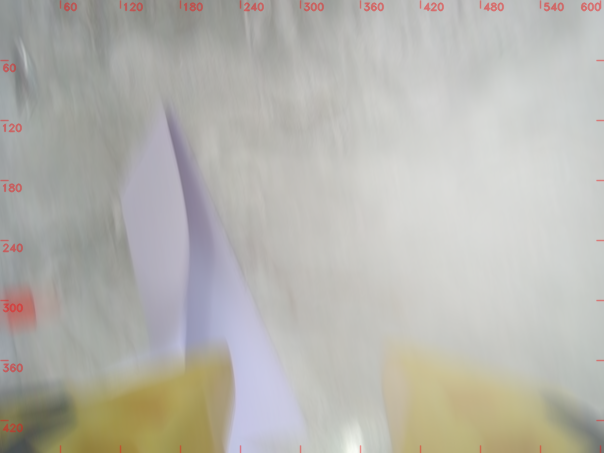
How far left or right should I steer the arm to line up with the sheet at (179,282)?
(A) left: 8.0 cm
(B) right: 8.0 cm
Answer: A
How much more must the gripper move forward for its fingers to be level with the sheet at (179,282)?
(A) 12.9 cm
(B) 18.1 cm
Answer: A
